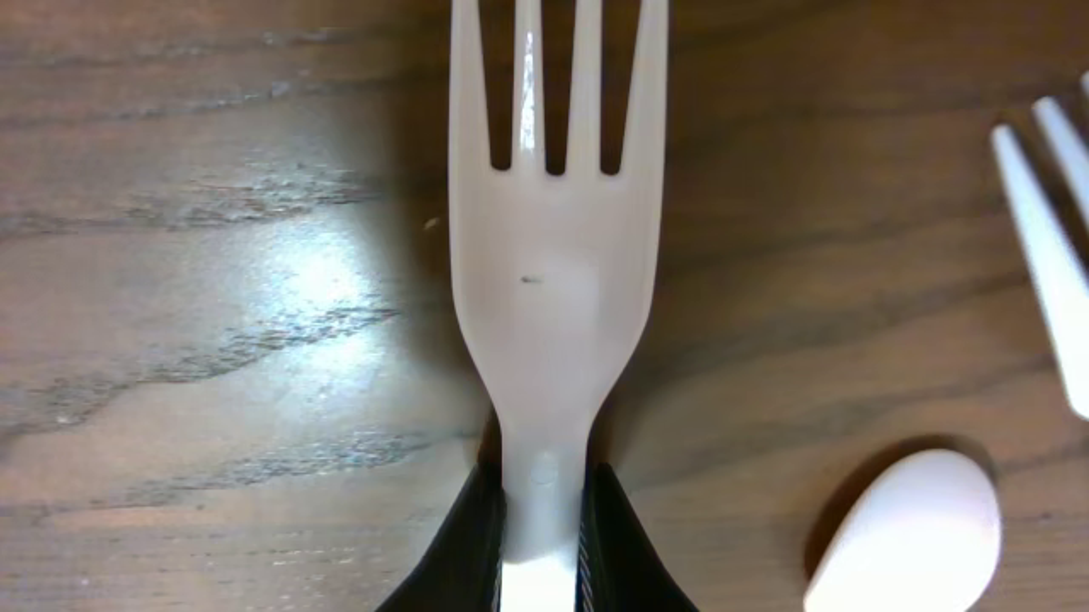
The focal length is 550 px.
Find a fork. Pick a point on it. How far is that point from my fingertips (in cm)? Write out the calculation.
Where the fingertips would meet: pixel (538, 506), depth: about 9.5 cm
Fork: pixel (553, 235), depth: about 6.9 cm
Forward = object depth - fingertip depth = 6.9 - 9.5 = -2.6 cm
Right of the fingertips: about 0.2 cm
Down from the fingertips: about -4.3 cm
Distance = sqrt(forward^2 + right^2 + down^2) = sqrt((-2.6)^2 + 0.2^2 + (-4.3)^2) = 5.0 cm
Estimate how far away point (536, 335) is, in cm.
7.7
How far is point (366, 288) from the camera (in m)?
0.076
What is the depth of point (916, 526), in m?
0.098
